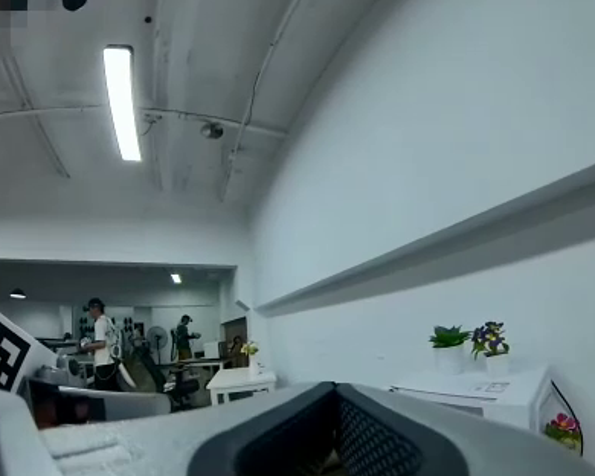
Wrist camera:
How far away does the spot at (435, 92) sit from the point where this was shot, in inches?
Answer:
About 28.7 in from the camera.
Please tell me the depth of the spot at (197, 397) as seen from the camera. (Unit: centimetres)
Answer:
331.6 cm.
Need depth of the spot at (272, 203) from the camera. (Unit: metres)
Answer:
Roughly 2.580 m.
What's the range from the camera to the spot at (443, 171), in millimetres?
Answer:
Looks like 689 mm.
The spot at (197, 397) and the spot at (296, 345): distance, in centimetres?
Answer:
Around 264.3 cm, point to point.
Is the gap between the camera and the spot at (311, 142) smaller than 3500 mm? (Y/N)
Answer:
Y
